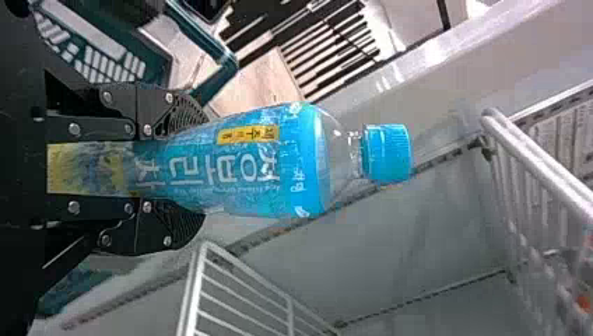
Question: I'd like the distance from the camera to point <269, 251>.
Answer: The depth is 13.8 inches.

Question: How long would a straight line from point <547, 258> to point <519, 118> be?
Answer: approx 4.8 inches

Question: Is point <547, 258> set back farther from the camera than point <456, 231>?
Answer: no

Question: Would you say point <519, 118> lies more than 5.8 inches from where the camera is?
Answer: yes

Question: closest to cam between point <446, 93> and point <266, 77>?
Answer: Point <446, 93> is nearer the lens.

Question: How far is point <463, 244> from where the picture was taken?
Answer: Depth: 15.2 inches.

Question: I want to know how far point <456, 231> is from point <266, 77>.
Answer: About 75.4 inches.

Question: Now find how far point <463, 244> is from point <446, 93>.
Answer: approx 9.2 inches

